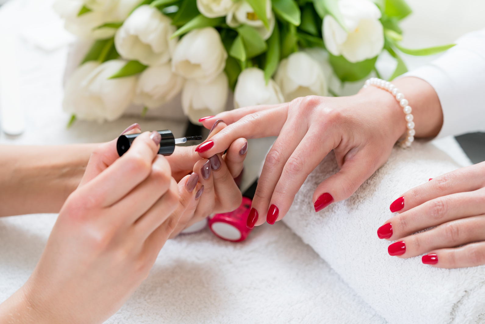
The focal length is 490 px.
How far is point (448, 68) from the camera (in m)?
0.436
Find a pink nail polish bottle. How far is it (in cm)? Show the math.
Location: (232, 223)
Opposite edges: (216, 235), (251, 201)
Size in pixels = √((251 − 216)² + (235 − 201)²) = 49 px
True size ≈ 4.3 cm
Distance from the camera = focal length × true size ÷ size in pixels = 490 × 4.3 ÷ 49 = 43.0 cm
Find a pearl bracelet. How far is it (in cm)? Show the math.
Location: (401, 104)
Opposite edges: (378, 78), (413, 140)
Size in pixels = √((413 − 378)² + (140 − 78)²) = 71 px
True size ≈ 6.0 cm
Distance from the camera = focal length × true size ÷ size in pixels = 490 × 6.0 ÷ 71 = 41.4 cm
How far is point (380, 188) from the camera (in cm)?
37.3
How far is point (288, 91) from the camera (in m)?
0.472
